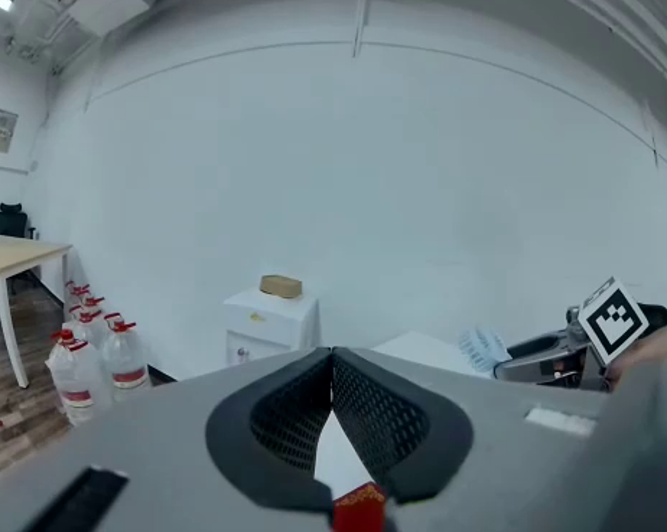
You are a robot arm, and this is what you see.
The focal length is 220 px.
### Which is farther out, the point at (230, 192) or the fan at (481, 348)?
the point at (230, 192)

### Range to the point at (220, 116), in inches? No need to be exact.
about 37 in

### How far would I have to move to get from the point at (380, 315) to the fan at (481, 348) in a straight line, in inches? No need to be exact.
about 28 in

